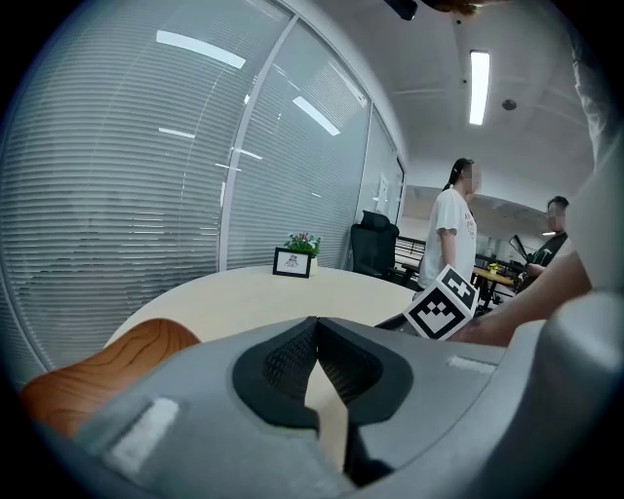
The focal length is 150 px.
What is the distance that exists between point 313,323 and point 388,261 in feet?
5.623

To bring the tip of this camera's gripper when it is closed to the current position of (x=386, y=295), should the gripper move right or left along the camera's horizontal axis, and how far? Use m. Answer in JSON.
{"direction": "right", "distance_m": 0.283}

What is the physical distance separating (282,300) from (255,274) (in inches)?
8.02

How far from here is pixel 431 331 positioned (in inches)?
5.37

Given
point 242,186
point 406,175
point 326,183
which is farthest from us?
point 406,175

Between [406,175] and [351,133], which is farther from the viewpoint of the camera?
[406,175]

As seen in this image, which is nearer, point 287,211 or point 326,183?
point 287,211

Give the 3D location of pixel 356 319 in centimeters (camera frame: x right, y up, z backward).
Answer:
(11.5, -19.5, -36.5)

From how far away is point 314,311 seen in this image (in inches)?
14.87

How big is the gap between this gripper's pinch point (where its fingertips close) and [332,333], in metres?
0.026

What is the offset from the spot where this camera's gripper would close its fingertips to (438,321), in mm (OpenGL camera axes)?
(140, -35, -23)

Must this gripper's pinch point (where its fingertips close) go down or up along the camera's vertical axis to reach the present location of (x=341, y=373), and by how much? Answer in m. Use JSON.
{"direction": "down", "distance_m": 0.026}

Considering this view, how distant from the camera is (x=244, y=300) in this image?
1.187 feet

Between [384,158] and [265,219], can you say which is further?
[384,158]

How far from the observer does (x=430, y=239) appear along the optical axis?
79.8cm

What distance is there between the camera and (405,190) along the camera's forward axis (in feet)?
9.603

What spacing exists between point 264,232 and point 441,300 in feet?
2.296

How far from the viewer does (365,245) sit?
135.6 centimetres

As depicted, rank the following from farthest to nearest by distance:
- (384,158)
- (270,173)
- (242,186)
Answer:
(384,158), (270,173), (242,186)

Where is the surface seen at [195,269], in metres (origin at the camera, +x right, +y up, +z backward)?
(-0.477, -0.091, -0.499)

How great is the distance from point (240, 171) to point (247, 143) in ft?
0.412

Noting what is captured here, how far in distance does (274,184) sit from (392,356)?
2.457 ft

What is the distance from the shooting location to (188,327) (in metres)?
0.216

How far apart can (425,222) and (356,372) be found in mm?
3837

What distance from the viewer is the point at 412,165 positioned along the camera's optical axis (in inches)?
103.77

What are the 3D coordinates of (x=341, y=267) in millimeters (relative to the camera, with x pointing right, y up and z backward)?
(271, -199, -1398)

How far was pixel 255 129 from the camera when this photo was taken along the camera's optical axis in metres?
0.520
